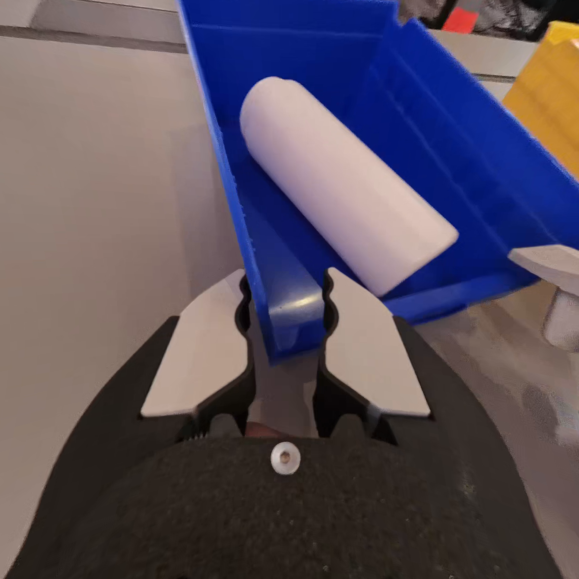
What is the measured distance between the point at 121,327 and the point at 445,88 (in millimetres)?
323

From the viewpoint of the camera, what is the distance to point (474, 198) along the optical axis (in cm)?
20.1

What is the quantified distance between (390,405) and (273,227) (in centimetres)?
19.2

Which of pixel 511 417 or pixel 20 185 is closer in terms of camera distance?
pixel 511 417

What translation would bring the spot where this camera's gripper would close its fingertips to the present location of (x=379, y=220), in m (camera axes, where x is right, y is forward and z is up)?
(0.061, 0.018, 0.036)

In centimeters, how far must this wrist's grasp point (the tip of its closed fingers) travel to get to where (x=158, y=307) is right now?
10.8

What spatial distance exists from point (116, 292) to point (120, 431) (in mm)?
158

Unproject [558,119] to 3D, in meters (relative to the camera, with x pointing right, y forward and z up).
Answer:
(0.311, 0.281, 0.197)

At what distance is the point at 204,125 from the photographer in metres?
0.274

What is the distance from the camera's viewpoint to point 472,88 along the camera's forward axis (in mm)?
191

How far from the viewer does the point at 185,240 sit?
0.690 ft

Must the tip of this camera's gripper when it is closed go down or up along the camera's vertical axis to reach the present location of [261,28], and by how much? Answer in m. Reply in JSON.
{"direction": "up", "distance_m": 0.230}

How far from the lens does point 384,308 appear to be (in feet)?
0.314

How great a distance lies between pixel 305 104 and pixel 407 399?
0.217 meters

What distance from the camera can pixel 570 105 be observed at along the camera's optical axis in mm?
270

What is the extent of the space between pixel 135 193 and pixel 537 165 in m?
0.314

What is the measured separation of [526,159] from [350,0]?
0.217 metres

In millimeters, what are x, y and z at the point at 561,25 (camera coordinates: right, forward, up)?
(313, 280, 304)

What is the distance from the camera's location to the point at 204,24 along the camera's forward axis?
21.0 centimetres

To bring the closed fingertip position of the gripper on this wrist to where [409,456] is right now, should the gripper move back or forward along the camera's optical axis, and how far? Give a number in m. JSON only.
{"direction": "back", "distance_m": 0.094}

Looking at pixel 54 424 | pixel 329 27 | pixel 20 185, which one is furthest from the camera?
pixel 329 27

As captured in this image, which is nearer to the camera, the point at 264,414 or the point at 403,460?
the point at 403,460

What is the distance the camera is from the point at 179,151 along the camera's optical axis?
0.252m

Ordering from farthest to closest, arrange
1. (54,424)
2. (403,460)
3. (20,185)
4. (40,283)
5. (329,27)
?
(329,27), (20,185), (40,283), (54,424), (403,460)

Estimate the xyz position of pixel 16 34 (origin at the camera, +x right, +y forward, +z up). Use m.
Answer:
(-0.328, 0.292, 0.306)

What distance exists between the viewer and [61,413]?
0.148 metres

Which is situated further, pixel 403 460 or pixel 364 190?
pixel 364 190
